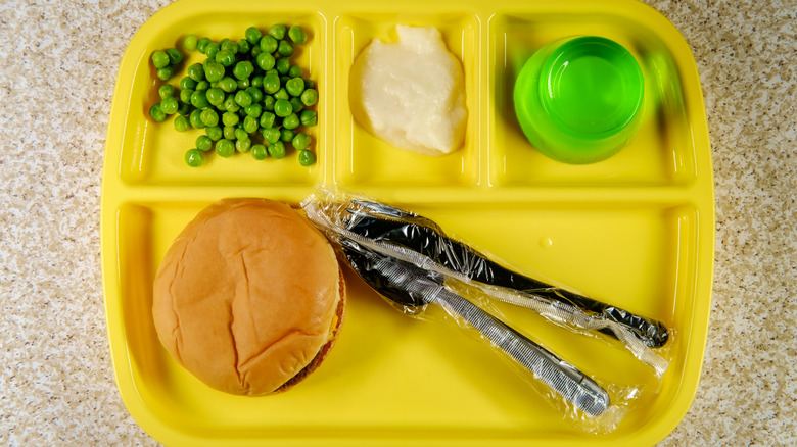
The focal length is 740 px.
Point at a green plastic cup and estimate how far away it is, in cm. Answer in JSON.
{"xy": [579, 99], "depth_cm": 35.7}
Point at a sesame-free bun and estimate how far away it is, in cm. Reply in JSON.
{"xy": [248, 297], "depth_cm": 34.5}
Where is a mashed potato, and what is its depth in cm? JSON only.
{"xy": [411, 92], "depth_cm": 39.0}
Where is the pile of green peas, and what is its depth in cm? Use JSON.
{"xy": [243, 96], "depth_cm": 38.1}
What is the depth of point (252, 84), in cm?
39.0
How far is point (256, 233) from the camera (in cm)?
35.0
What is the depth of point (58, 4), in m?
0.406
